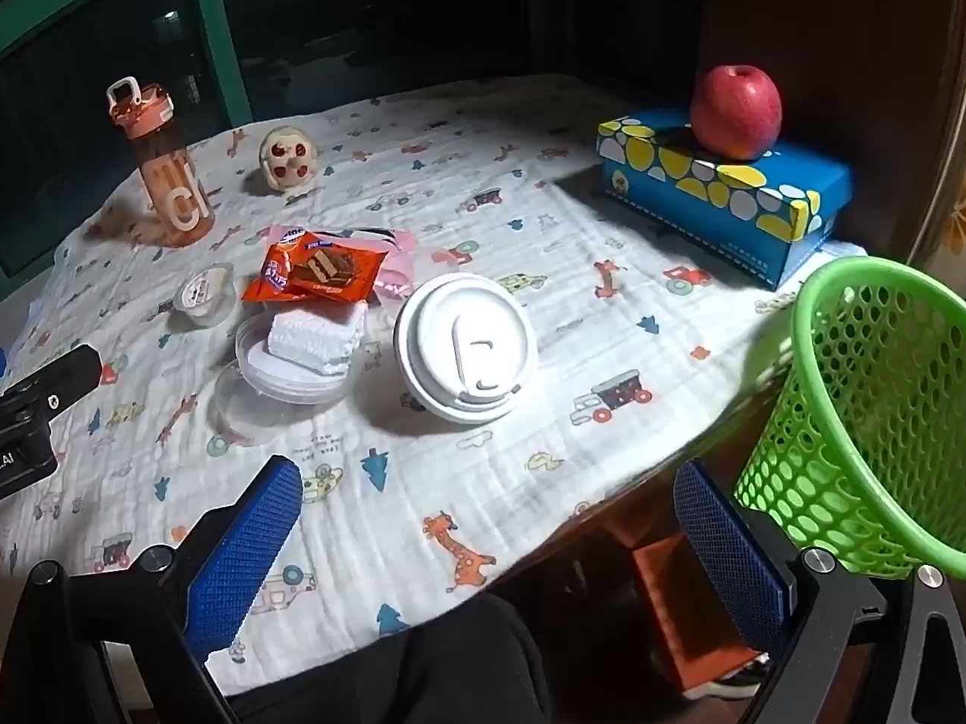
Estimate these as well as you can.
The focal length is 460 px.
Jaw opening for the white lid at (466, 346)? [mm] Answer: 87 millimeters
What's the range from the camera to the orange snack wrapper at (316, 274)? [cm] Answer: 30.9 centimeters
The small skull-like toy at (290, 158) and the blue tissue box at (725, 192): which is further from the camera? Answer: the small skull-like toy
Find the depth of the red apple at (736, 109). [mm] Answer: 299 millimeters
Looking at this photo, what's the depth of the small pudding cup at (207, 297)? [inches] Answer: 15.1 inches
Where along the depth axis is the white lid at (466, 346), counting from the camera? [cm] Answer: 26.7 centimeters
